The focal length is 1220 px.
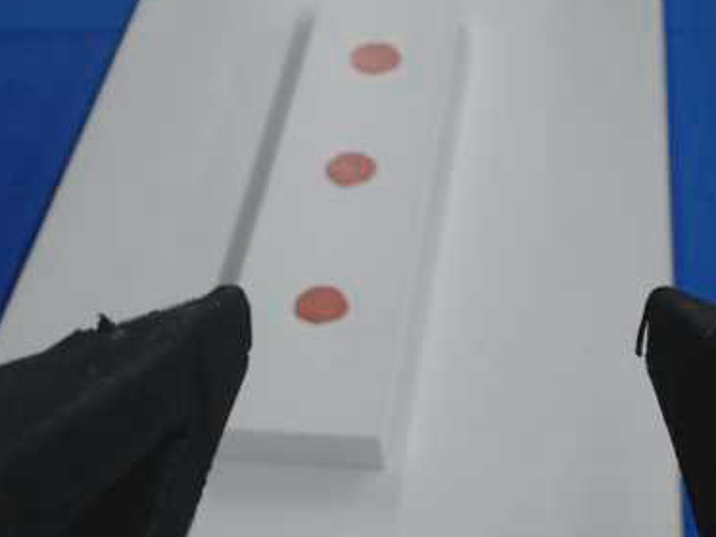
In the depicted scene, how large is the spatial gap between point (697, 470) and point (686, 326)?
0.017 m

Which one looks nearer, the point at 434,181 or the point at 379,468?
the point at 379,468

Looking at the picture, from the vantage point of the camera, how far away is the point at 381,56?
44.6 cm

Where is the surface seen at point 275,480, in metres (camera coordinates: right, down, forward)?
(-0.023, 0.060, 0.345)

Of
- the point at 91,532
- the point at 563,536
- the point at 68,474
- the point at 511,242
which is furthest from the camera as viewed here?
the point at 511,242

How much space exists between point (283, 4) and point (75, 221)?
0.448ft

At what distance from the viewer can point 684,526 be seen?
0.320 meters

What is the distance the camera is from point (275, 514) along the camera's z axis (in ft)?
1.109

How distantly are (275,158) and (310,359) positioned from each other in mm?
108

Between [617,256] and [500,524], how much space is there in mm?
106

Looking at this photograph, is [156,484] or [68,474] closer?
[68,474]

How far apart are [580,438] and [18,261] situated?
202 millimetres

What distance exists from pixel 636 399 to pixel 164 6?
27.1 centimetres

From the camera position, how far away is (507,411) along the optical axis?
1.157 ft

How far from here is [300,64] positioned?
0.475 meters

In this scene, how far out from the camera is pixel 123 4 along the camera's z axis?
1.709 ft

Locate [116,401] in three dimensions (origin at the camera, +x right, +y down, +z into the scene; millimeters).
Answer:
(-24, 13, 122)

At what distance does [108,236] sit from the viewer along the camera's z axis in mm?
422

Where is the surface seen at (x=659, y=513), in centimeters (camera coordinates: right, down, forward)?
(8.1, 6.6, 32.5)

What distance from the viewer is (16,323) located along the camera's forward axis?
0.399 meters

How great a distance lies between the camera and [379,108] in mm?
426

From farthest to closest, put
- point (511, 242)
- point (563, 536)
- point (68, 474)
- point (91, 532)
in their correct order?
1. point (511, 242)
2. point (563, 536)
3. point (91, 532)
4. point (68, 474)

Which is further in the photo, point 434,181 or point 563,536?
point 434,181
